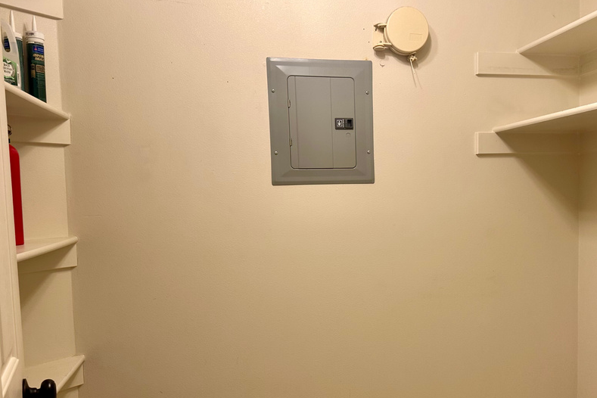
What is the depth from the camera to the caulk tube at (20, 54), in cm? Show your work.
Edge pixels: (11, 9), (26, 90)
Physical size across the view ≈ 25.4 cm
Size in the image = √((26 − 11)² + (90 − 9)²) = 82 px
Focal length ≈ 470 px
Depth = focal length × physical size ÷ size in the image = 470 × 25.4 ÷ 82 = 145.6 cm
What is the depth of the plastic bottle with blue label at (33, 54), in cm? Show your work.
Edge pixels: (32, 16), (36, 98)
Physical size across the view ≈ 25.6 cm
Size in the image = √((36 − 32)² + (98 − 16)²) = 82 px
Depth = focal length × physical size ÷ size in the image = 470 × 25.6 ÷ 82 = 146.7 cm
